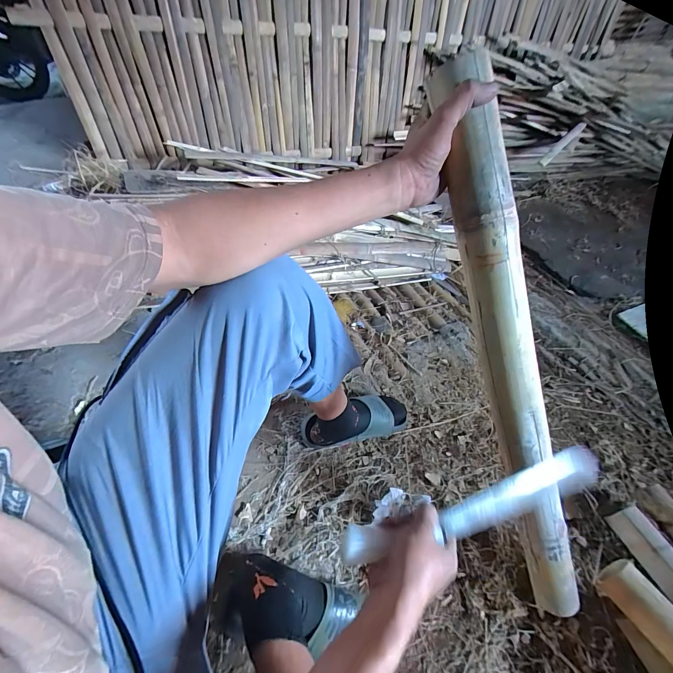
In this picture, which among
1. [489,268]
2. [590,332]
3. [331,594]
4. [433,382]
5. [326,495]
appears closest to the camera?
[489,268]

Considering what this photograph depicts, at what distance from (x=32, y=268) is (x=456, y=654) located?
791 millimetres

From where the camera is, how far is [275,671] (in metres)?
0.404

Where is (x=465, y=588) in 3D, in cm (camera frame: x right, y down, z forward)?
(24.7, 48.2, 61.0)

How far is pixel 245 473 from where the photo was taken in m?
0.725

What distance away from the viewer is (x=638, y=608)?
536 millimetres

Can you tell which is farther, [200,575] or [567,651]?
[567,651]

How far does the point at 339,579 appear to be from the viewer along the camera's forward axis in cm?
60.1

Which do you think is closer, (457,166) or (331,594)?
(457,166)

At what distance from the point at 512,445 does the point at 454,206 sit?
34.3cm

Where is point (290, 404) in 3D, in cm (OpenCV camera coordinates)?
(-12.9, 18.9, 88.5)

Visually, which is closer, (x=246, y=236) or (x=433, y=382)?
(x=246, y=236)

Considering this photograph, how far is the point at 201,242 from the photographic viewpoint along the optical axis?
1.101 ft

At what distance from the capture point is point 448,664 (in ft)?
1.752

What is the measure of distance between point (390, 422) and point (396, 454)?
0.261 ft

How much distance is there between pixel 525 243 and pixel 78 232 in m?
1.767

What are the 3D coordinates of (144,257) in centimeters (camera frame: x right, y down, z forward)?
(-18.1, -7.5, 30.0)

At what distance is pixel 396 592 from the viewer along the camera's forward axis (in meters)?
0.316

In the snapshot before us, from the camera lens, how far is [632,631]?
0.558 m

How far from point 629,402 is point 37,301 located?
1.416 m

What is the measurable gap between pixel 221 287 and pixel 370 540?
0.337 metres

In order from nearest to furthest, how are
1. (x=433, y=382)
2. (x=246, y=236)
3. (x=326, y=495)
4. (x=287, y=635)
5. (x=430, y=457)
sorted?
1. (x=246, y=236)
2. (x=287, y=635)
3. (x=326, y=495)
4. (x=430, y=457)
5. (x=433, y=382)

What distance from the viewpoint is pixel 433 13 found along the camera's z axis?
139.3 centimetres
